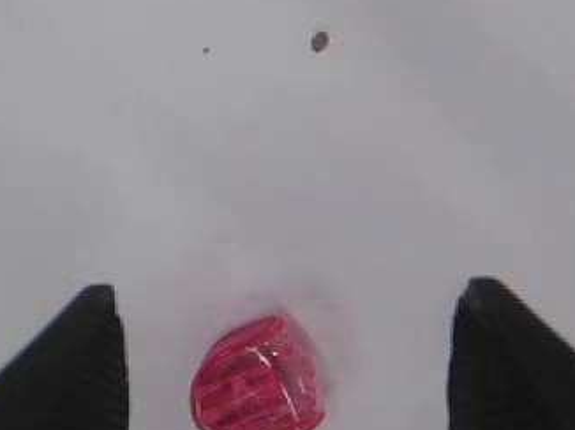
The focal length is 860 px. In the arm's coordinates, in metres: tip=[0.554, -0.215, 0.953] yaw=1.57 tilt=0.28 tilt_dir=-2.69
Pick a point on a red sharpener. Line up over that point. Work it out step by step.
Red sharpener: at (258, 385)
Spot straight below the gripper: (335, 115)
Gap right in the picture ≈ -0.023 m
Gap up in the picture ≈ -0.085 m
Picture right, in the arm's axes = (cos(yaw), sin(yaw)) = (cos(1.57), sin(1.57)) = (0.001, 1.000)
Picture up, in the arm's axes = (-sin(yaw), cos(yaw)) = (-1.000, 0.001)
Move = gap right × picture right + gap up × picture up = -0.023 × (0.001, 1.000) + (-0.085) × (-1.000, 0.001) = (0.085, -0.023) m
Goal = tip + move = (0.554, -0.215) + (0.085, -0.023) = (0.639, -0.238) m
Distance to move = √(0.085² + (-0.023)²) = 0.088 m
Lined up to begin with (within 0.02 m)? 0.088 ≥ 0.02, so no
